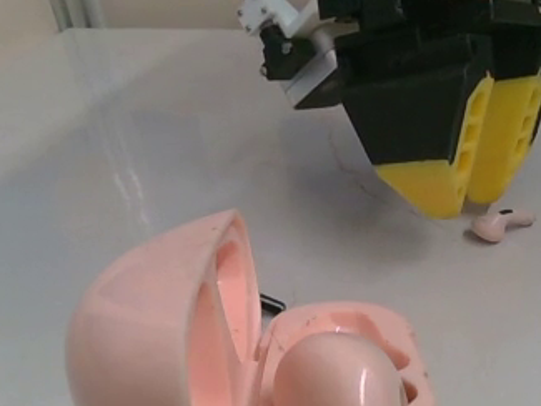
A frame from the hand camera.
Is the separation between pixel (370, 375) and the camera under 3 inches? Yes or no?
Yes.

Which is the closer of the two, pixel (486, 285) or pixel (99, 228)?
Pixel (486, 285).

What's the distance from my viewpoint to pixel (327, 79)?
12.8 inches.

